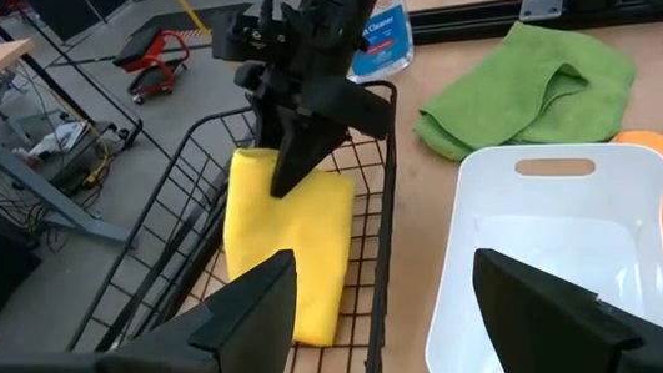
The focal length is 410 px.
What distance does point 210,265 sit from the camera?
0.467 m

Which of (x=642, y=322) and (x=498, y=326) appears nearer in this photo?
(x=642, y=322)

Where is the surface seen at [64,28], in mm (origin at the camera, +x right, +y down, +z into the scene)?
(-2754, -1633, 4312)

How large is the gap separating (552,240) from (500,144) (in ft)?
0.415

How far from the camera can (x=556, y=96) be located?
434 millimetres

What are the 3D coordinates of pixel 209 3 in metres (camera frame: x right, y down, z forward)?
(-1.261, -1.894, 4.291)

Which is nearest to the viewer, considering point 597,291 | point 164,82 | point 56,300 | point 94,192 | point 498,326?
point 498,326

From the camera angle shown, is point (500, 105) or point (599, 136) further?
point (500, 105)

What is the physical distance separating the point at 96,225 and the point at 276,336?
2.437 m

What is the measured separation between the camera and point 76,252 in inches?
85.05

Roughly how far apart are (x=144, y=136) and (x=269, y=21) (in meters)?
2.789

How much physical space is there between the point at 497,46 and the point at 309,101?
362 mm

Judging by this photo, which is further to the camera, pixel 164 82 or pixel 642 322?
pixel 164 82

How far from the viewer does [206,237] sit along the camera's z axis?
1.573ft

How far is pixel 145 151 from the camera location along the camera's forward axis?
2640 mm

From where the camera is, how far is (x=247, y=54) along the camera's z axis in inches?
11.66

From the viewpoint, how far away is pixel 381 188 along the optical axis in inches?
17.98

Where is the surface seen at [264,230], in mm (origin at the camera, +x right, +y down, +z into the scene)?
(-55, 36, 334)

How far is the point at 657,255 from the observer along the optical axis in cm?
25.8

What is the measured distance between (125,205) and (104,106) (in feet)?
4.197

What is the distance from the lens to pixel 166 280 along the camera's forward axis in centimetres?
44.9

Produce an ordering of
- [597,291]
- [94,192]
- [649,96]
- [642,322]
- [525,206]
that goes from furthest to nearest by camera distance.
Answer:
1. [94,192]
2. [649,96]
3. [525,206]
4. [597,291]
5. [642,322]

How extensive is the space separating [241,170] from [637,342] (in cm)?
29.2
